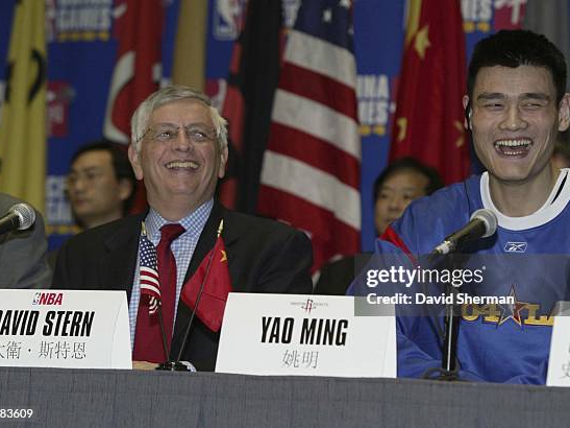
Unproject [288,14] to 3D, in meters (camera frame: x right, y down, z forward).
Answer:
(0.02, -1.11, 11.48)

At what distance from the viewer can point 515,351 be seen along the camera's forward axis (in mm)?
5200

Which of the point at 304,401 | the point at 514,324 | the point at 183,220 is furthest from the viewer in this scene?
the point at 183,220

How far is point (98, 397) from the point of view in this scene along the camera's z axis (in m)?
4.44

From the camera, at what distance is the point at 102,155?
10443mm

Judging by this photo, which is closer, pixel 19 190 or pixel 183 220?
pixel 183 220

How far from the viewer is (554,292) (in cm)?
537

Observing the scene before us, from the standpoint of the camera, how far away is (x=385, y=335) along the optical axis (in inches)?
171

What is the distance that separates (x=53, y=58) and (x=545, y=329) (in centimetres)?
760

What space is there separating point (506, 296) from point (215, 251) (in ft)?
2.77

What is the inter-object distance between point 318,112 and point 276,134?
0.83ft

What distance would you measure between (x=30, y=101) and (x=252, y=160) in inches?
60.5

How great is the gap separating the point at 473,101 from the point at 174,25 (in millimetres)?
6492

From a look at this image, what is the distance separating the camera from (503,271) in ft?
17.9

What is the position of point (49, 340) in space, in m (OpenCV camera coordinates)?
(-0.54, 0.29, 4.69)

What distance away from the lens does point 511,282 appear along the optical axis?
5.47 m

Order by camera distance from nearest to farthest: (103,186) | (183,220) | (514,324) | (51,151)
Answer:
(514,324) → (183,220) → (103,186) → (51,151)

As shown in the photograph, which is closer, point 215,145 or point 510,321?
point 510,321

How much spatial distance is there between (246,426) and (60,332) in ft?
2.17

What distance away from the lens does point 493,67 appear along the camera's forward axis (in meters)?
5.64

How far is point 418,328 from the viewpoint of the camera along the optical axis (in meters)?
5.65

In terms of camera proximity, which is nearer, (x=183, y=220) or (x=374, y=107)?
(x=183, y=220)

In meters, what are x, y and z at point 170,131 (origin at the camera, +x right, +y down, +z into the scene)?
(-0.38, -0.28, 6.88)
